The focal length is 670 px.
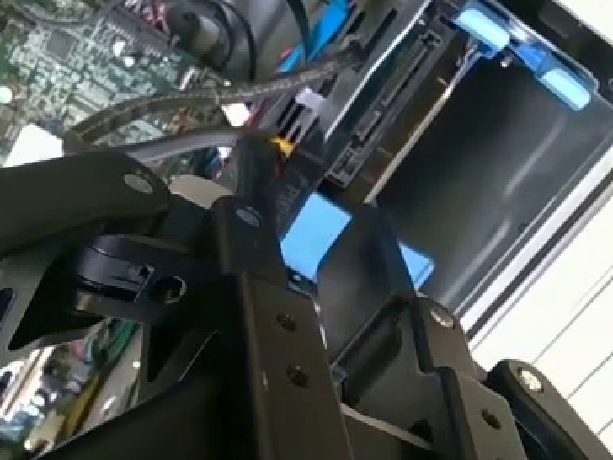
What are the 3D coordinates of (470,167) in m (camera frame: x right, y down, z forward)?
(0.067, -0.025, 0.275)

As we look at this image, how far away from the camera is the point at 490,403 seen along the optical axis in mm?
99

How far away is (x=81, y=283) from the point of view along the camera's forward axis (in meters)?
0.10

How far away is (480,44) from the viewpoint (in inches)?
8.03

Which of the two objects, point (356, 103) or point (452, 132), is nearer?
point (356, 103)

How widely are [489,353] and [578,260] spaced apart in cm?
7.9

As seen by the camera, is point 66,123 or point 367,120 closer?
point 367,120

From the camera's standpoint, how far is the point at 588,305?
408mm

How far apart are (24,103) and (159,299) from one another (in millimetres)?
263

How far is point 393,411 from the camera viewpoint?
0.364 ft

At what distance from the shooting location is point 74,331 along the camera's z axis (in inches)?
4.31

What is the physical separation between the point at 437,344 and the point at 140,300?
0.05 meters

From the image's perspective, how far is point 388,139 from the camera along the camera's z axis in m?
0.21

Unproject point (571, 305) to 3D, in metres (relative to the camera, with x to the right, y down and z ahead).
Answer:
(0.160, 0.046, 0.408)

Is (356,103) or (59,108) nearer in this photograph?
(356,103)

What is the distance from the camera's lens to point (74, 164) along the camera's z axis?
0.345 feet

